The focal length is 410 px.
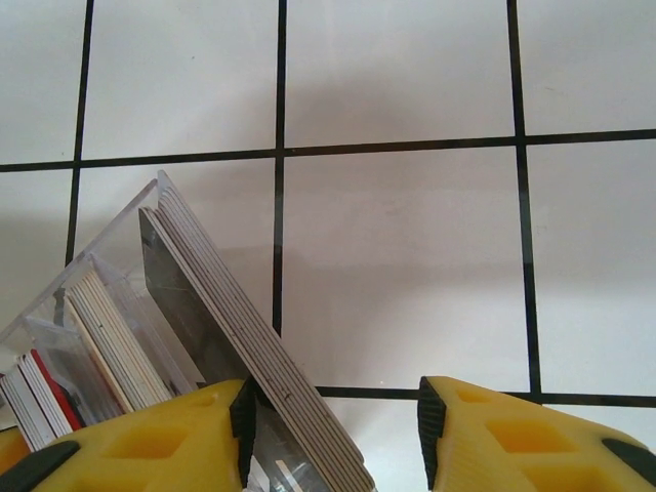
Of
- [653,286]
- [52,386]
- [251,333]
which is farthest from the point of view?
[653,286]

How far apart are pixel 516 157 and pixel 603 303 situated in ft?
0.213

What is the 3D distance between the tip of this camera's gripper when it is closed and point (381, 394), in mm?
72

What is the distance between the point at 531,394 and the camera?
0.495 ft

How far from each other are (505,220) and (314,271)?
0.079 m

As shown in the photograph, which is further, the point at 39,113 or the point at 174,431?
the point at 39,113

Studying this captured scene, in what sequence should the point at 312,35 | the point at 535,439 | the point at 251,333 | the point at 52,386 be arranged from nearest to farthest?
1. the point at 535,439
2. the point at 251,333
3. the point at 52,386
4. the point at 312,35

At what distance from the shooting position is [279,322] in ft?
0.551

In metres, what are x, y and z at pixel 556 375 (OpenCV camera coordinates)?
(0.086, 0.047, 0.150)

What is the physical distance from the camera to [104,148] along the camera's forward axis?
0.191m

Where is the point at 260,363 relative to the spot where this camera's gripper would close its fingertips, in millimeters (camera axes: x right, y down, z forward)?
(-17, -8, 0)

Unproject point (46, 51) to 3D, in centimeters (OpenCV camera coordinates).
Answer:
(-14.2, -10.0, 20.2)

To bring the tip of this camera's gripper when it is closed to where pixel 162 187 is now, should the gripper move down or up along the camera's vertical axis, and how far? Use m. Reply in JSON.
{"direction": "up", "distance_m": 0.051}

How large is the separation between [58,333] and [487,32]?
0.198 m

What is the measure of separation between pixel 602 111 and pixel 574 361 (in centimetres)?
9.9

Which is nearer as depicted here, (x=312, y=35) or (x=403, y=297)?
(x=403, y=297)

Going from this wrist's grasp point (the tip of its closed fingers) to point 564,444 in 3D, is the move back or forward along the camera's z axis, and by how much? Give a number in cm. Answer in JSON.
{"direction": "back", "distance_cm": 3.1}

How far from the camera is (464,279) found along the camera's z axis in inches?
6.28

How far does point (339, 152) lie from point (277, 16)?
73 millimetres

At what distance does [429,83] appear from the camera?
0.171m

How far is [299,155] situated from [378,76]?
4.8 cm

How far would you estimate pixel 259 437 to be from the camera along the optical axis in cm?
10.3

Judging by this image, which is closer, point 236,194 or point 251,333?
point 251,333

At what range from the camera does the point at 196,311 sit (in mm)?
104

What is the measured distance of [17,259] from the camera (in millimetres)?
190

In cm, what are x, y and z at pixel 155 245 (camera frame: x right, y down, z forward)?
(-4.6, -0.1, 10.7)

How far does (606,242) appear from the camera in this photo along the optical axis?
0.153 m
